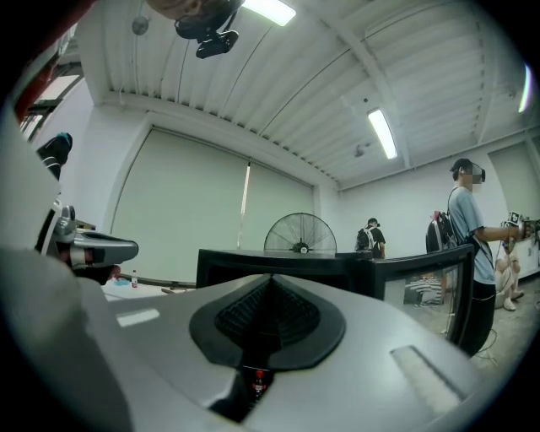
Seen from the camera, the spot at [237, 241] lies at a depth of 1.9 m.
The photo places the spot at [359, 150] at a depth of 1.7 m.
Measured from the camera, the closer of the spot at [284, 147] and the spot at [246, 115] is the spot at [246, 115].
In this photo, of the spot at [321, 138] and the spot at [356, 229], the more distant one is the spot at [356, 229].
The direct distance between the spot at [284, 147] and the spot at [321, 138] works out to 0.7 m.
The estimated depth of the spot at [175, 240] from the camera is 1.4 m.
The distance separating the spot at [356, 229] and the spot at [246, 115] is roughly 3.4 m.
